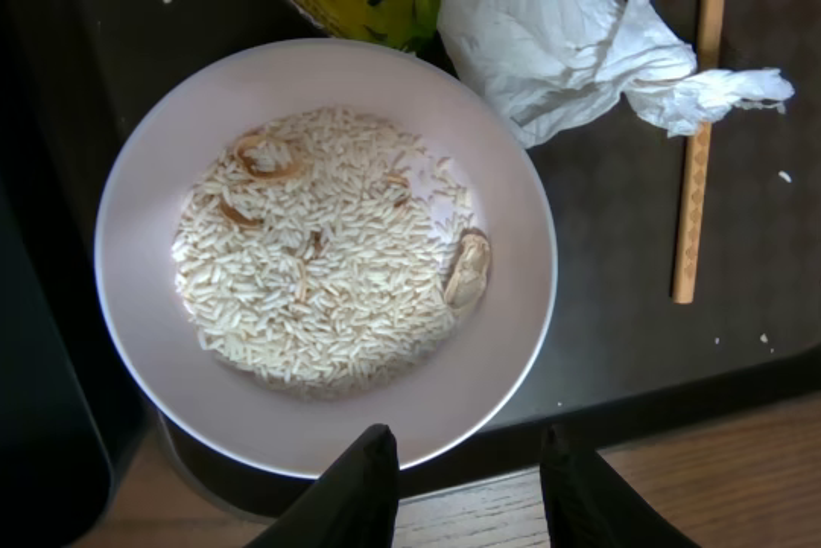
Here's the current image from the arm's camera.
[request] If the camera pans right, will the crumpled white tissue at (566, 61) drift toward the middle of the frame?
[reply] yes
[request] Which way should I slide the crop box to centre the brown tray at (735, 366), left or right?
[reply] right
[request] Pushing the crumpled white tissue at (566, 61) rightward: does that bring it nearer the image centre?
[reply] no
